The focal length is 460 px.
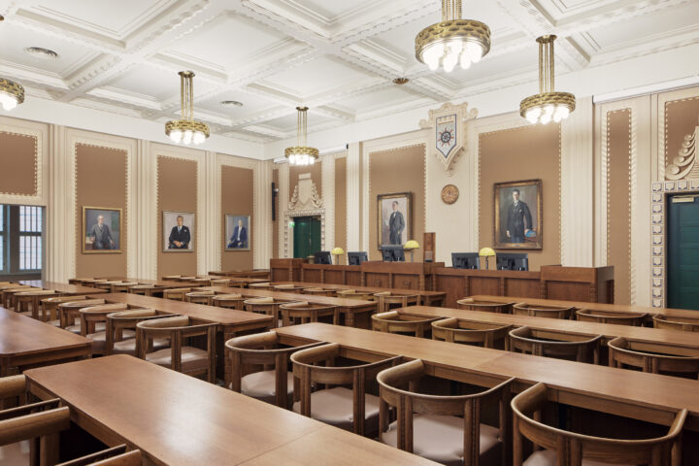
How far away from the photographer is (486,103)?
8.52 meters

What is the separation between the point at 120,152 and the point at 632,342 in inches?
400

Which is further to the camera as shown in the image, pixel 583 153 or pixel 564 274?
pixel 583 153

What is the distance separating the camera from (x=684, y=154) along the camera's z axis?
6.56 metres

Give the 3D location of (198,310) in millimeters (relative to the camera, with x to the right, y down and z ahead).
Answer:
(-1395, 713, 4234)

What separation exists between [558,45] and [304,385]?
21.0 feet

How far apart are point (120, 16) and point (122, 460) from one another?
654 centimetres

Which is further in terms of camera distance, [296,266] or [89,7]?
[296,266]

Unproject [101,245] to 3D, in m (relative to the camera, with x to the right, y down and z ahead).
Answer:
(-5.21, 0.25, 9.62)

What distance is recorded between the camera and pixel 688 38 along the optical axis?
6.44 metres

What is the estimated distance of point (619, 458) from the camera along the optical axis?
1501 millimetres

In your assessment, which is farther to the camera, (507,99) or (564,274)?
(507,99)

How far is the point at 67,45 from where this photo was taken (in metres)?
7.04

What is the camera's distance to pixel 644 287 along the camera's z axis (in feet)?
22.7

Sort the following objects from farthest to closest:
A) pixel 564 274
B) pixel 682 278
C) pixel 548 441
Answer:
pixel 682 278
pixel 564 274
pixel 548 441

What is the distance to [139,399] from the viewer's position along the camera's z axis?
1863mm

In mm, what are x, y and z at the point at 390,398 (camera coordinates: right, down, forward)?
(178, 712, 1972)

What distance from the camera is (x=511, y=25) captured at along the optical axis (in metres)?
6.35

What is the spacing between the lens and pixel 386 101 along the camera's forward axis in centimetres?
964

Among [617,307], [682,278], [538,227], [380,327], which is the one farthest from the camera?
[538,227]

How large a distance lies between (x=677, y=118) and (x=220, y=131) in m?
9.36

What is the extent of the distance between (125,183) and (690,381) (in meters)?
10.5

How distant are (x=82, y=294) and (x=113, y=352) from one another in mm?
1879
